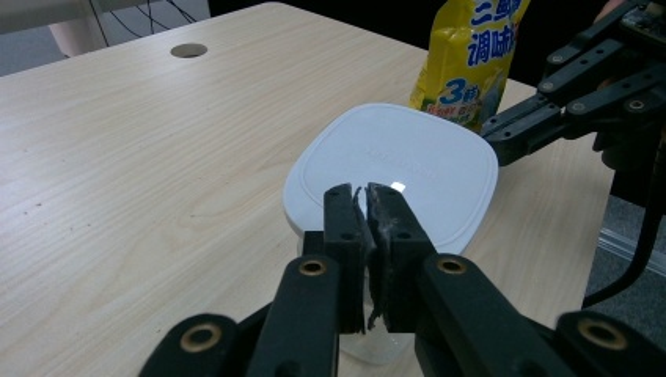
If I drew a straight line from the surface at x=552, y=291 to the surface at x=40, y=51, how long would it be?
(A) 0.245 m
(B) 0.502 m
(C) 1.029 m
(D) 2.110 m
D
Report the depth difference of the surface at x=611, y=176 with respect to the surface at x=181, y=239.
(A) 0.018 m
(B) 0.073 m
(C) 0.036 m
B
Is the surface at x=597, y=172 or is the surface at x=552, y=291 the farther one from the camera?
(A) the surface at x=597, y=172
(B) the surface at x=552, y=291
A
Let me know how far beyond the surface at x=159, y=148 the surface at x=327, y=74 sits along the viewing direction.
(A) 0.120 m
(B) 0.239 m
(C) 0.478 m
A
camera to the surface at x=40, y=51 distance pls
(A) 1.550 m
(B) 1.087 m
A
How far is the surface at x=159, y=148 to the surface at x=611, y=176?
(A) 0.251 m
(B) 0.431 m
B
